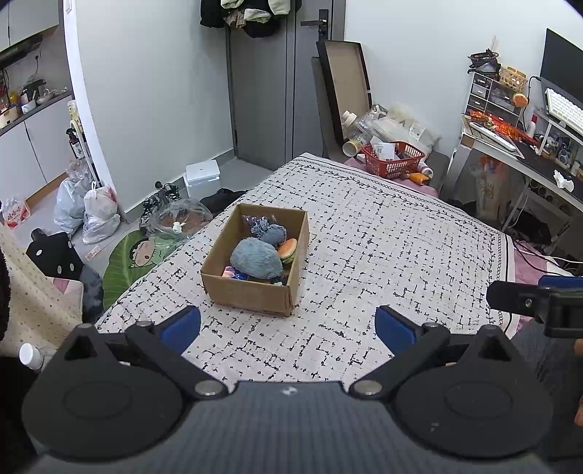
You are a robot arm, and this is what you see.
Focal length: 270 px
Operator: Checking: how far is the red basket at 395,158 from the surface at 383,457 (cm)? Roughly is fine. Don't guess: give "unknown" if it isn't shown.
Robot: Roughly 93 cm in a straight line.
